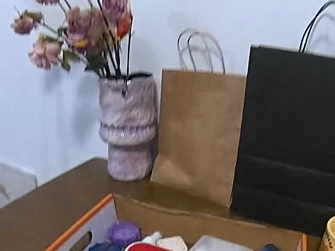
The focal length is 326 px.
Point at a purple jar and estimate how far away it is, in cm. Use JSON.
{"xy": [124, 232], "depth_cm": 53.4}
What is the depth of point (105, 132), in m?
0.709
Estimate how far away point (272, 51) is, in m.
0.515
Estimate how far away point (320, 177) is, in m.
0.541
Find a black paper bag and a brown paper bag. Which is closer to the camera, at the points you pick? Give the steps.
Black paper bag: at (311, 137), depth: about 52.8 cm
Brown paper bag: at (195, 133), depth: about 67.6 cm
Depths: 52.8 < 67.6
Answer: black paper bag
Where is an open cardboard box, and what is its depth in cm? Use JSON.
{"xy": [186, 218], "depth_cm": 52.1}
